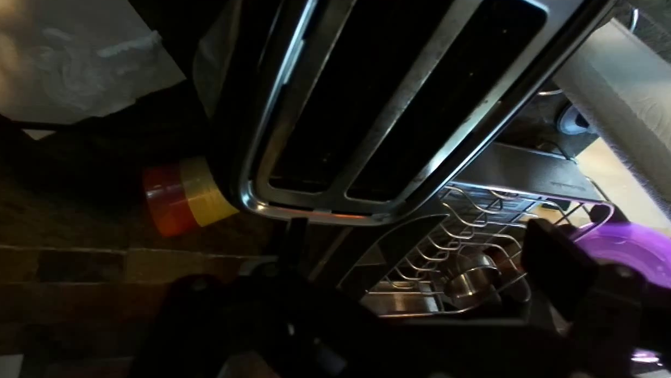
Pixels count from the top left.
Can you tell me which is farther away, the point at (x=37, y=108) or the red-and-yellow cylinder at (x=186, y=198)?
The red-and-yellow cylinder at (x=186, y=198)
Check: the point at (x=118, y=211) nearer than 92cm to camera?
Yep
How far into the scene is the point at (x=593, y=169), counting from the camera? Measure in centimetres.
Approximately 57.3cm
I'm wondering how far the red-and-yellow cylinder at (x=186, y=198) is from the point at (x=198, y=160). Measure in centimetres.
Approximately 4.3cm
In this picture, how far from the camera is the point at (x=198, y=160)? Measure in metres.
Approximately 0.424m
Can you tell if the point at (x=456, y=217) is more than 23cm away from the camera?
Yep
